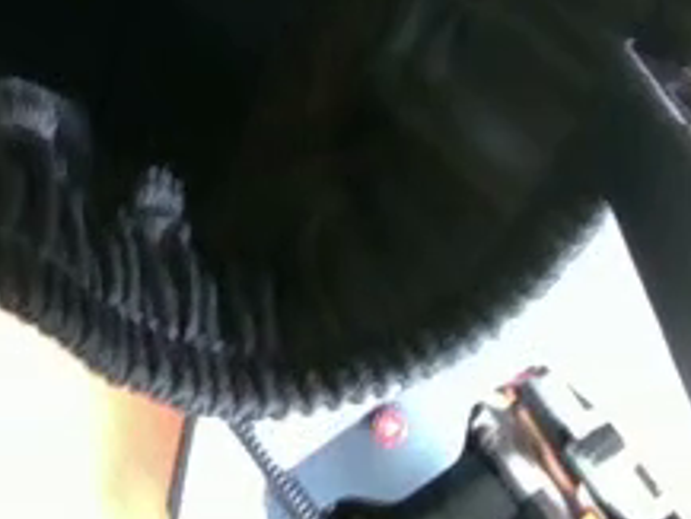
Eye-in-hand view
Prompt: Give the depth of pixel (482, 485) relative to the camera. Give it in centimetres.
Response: ~105 centimetres

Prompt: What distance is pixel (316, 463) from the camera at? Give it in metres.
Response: ~1.03 metres

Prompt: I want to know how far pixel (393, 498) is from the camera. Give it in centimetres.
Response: ~104 centimetres

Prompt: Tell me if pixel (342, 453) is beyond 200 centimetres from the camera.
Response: no

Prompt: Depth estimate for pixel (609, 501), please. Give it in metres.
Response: ~1.06 metres

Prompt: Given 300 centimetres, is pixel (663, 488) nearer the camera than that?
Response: yes

